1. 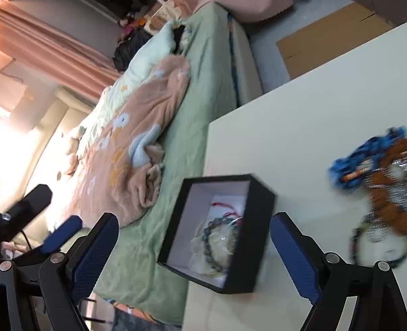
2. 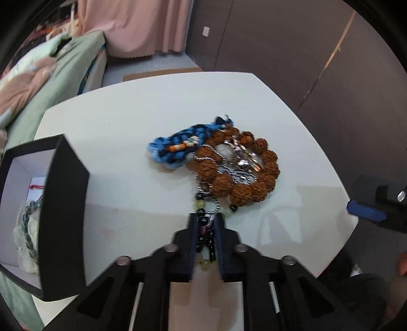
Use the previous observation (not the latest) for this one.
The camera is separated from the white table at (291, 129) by 0.245 m.
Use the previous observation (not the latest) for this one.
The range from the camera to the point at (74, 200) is 0.933 m.
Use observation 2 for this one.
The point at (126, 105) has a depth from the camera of 0.175 m.
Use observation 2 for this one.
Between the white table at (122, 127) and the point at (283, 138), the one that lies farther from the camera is the point at (283, 138).
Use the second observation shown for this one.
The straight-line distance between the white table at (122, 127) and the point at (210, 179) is 0.119 m.
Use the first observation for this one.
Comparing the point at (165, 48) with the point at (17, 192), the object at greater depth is the point at (17, 192).
